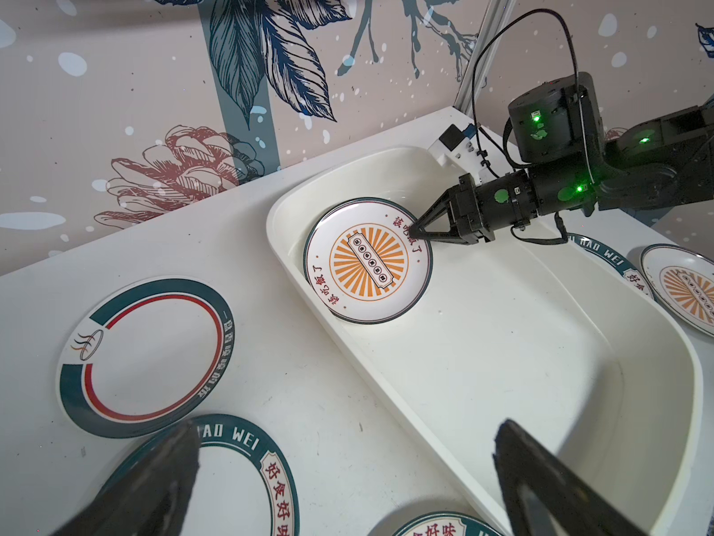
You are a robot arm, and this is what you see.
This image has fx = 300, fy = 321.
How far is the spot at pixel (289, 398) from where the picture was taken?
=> 34.0 cm from the camera.
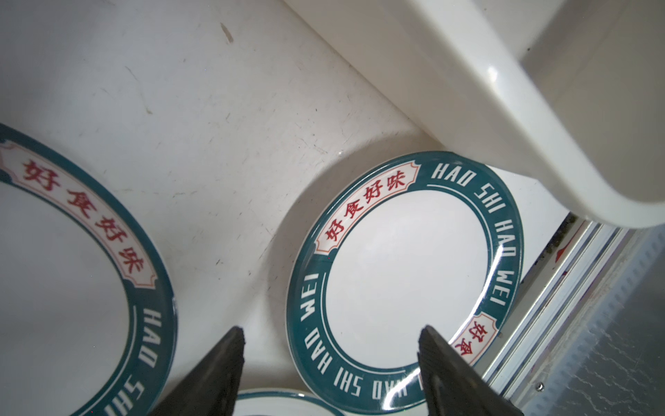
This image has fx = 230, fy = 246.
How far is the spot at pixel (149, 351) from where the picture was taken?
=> 12.3 cm from the camera.
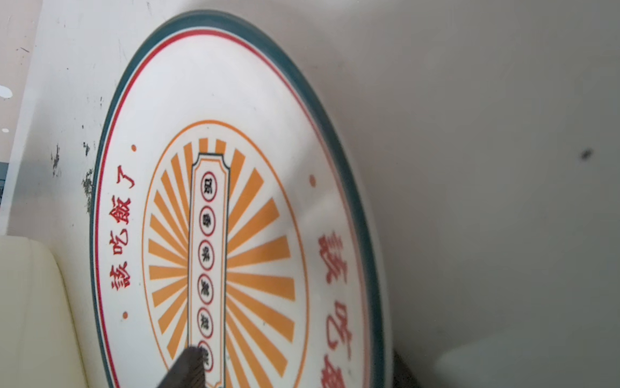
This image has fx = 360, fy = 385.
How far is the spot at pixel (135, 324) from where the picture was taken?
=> 18.7 cm from the camera.
